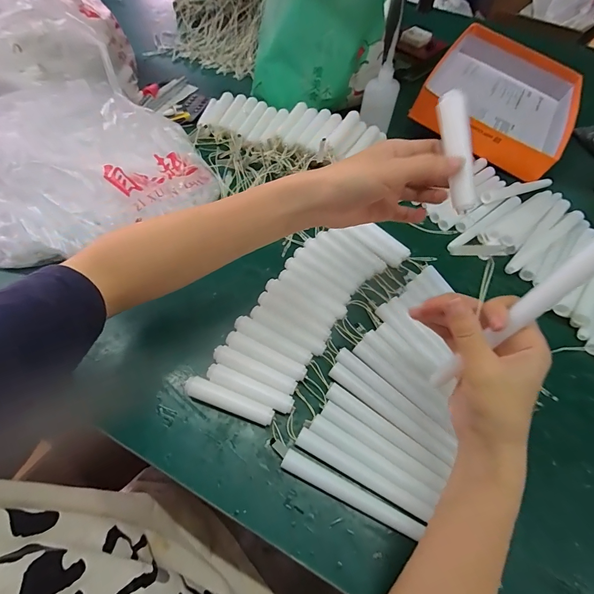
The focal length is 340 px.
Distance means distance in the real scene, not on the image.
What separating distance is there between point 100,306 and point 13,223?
221mm

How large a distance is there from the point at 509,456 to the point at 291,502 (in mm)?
176

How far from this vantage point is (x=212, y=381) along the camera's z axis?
0.337 meters

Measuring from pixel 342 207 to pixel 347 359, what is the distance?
0.156 metres

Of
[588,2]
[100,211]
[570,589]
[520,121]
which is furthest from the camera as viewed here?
[588,2]

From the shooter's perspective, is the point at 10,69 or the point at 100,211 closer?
the point at 100,211

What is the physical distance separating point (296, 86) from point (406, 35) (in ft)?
1.050

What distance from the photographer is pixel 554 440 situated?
331 millimetres

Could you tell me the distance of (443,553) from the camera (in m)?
0.232

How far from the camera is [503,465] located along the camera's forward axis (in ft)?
0.721

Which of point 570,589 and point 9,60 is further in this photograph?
point 9,60

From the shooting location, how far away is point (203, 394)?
0.334 m

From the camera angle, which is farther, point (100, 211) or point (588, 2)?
point (588, 2)

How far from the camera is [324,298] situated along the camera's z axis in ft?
1.306

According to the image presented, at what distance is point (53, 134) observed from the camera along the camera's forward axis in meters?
0.460

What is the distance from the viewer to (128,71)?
2.033 ft

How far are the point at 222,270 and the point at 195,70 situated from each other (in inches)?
21.16

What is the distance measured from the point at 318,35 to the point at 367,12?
2.83 inches

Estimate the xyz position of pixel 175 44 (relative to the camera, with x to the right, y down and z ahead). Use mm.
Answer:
(-265, -554, 754)

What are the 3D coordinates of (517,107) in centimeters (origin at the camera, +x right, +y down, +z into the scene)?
(40.1, -34.4, 62.5)

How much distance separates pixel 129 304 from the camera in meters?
0.325

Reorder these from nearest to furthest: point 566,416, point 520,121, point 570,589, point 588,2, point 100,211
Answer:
1. point 570,589
2. point 566,416
3. point 100,211
4. point 520,121
5. point 588,2

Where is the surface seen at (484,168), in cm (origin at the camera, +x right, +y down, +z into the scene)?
(29.2, -20.0, 53.6)
